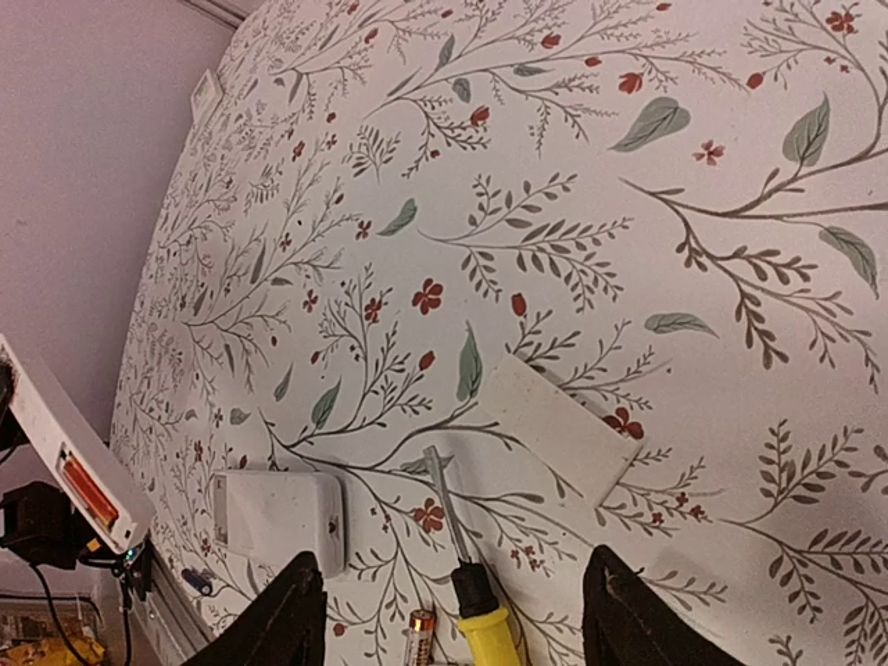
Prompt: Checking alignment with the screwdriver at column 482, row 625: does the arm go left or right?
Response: right

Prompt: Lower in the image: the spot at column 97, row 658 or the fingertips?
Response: the spot at column 97, row 658

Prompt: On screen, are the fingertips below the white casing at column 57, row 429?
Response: yes

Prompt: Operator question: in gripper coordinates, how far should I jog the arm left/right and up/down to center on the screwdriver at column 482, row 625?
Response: right by 11 millimetres and down by 66 millimetres

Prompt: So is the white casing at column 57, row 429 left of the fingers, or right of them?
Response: left

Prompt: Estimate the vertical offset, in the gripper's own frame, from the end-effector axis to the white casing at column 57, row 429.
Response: down by 39 millimetres

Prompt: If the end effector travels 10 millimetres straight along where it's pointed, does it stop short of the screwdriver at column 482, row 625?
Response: yes

